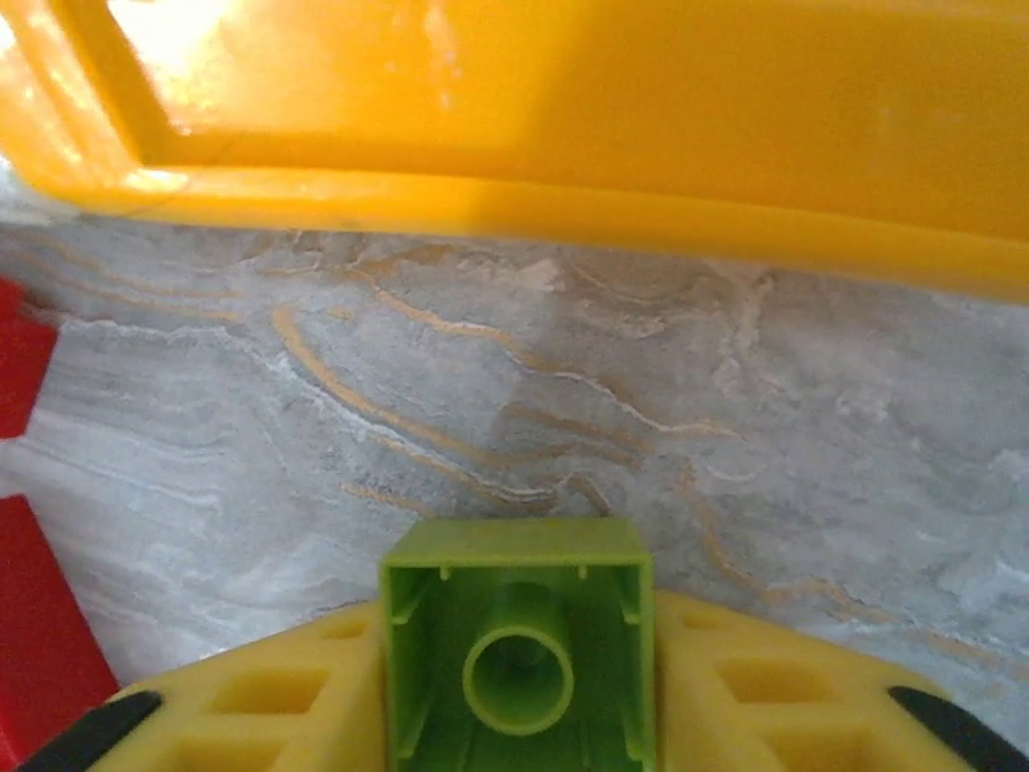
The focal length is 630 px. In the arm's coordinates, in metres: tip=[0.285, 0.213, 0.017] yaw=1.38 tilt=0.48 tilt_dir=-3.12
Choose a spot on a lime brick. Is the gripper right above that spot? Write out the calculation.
Lime brick: pixel (518, 658)
Where the gripper would land: (523, 624)
Error right in the image ≈ 0.000 m
Error up in the image ≈ -0.003 m
Image right, in the arm's axes = (cos(yaw), sin(yaw)) = (cos(1.38), sin(1.38)) = (0.190, 0.982)
Image up, in the arm's axes = (-sin(yaw), cos(yaw)) = (-0.982, 0.190)
Move = error right * image right + error up * image up = 0.000 * (0.190, 0.982) + (-0.003) * (-0.982, 0.190) = (0.003, -0.001) m
New position = tip + move = (0.285, 0.213) + (0.003, -0.001) = (0.288, 0.212) m
Length of the move = sqrt(0.003^2 + (-0.001)^2) = 0.003 m
Lined up (within 0.02 m)? 0.003 < 0.02, so yes
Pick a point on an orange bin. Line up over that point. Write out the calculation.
Orange bin: pixel (484, 177)
Where the gripper would land: (523, 624)
Error right in the image ≈ 0.001 m
Error up in the image ≈ 0.054 m
Image right, in the arm's axes = (cos(yaw), sin(yaw)) = (cos(1.38), sin(1.38)) = (0.190, 0.982)
Image up, in the arm's axes = (-sin(yaw), cos(yaw)) = (-0.982, 0.190)
Move = error right * image right + error up * image up = 0.001 * (0.190, 0.982) + 0.054 * (-0.982, 0.190) = (-0.053, 0.011) m
New position = tip + move = (0.285, 0.213) + (-0.053, 0.011) = (0.232, 0.224) m
Length of the move = sqrt((-0.053)^2 + 0.011^2) = 0.054 m
Lined up before the move (within 0.02 m)? 0.054 >= 0.02, so no
